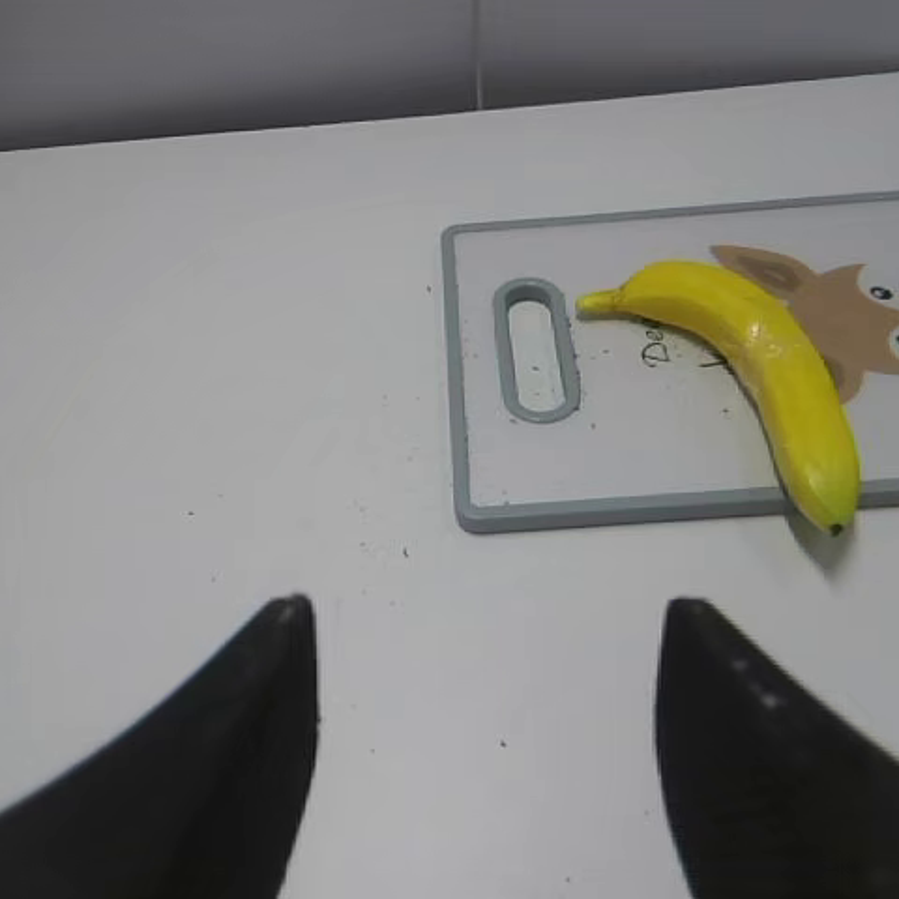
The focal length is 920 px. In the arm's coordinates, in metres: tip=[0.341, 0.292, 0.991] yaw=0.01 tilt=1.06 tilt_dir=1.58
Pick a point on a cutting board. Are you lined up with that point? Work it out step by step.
Cutting board: pixel (482, 504)
Going straight down, the gripper lands: below the image
Offset right in the image ≈ 0.006 m
Offset up in the image ≈ 0.195 m
Image right, in the arm's axes = (cos(yaw), sin(yaw)) = (cos(0.01), sin(0.01)) = (1.000, 0.010)
Image up, in the arm's axes = (-sin(yaw), cos(yaw)) = (-0.010, 1.000)
Move = offset right * image right + offset up * image up = 0.006 * (1.000, 0.010) + 0.195 * (-0.010, 1.000) = (0.004, 0.195) m
Goal = tip + move = (0.341, 0.292) + (0.004, 0.195) = (0.345, 0.487) m
Distance to move = sqrt(0.004^2 + 0.195^2) = 0.195 m
Lined up (within 0.02 m)? 0.195 >= 0.02, so no
